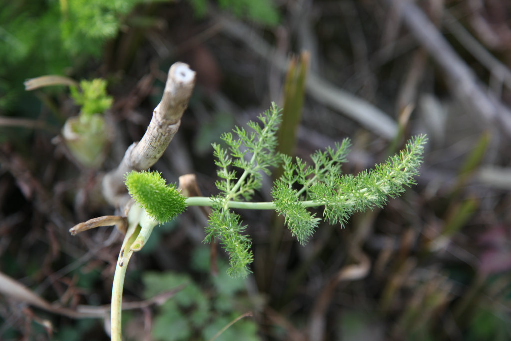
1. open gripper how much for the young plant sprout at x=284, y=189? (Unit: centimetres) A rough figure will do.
6
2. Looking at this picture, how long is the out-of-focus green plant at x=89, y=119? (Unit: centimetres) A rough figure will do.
4
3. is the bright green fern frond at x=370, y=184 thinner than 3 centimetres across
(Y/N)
Y
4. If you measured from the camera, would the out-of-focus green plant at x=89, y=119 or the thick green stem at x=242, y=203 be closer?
thick green stem
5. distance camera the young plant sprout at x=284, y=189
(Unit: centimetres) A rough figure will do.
15
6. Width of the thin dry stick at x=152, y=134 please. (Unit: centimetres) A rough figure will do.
1
